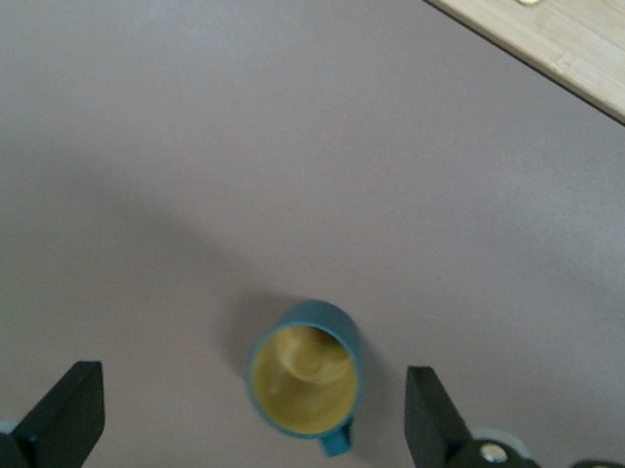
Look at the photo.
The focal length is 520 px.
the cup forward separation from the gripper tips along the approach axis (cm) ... 28
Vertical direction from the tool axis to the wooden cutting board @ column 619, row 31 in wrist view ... up
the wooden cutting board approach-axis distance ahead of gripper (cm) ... 26
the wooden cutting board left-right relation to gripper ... right
